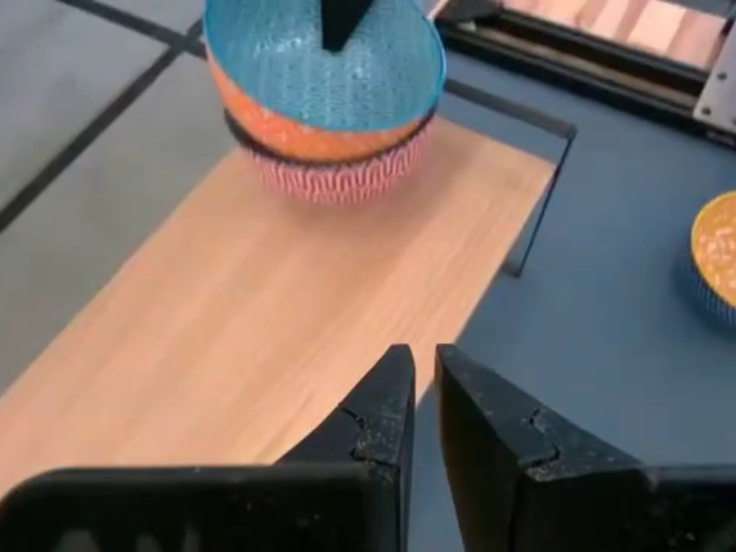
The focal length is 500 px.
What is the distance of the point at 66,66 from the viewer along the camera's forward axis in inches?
67.77

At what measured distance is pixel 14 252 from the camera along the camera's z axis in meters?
1.380

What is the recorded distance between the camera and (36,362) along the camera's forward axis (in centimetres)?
27.5

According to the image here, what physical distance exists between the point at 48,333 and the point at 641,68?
1.376 meters

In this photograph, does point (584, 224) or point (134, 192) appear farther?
point (134, 192)

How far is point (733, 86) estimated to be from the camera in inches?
19.64

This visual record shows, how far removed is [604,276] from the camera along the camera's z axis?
447 mm

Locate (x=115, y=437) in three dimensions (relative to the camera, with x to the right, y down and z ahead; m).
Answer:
(-0.128, 0.082, 0.252)

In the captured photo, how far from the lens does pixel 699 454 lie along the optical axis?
0.371 metres

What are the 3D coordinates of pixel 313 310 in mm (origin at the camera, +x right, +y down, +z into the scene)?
(-31, 20, 285)

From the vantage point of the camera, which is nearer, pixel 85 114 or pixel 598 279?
pixel 598 279

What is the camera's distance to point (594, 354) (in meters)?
0.415

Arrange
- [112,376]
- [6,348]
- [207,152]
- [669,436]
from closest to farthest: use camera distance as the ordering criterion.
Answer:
[112,376]
[669,436]
[6,348]
[207,152]

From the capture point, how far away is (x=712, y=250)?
1.413 ft

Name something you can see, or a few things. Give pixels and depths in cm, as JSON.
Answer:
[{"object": "red-striped bowl", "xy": [328, 170], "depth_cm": 25.3}]

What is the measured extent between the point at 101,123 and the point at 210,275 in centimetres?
158.0

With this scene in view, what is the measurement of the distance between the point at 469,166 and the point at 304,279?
0.427 feet

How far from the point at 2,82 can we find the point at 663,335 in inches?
82.64
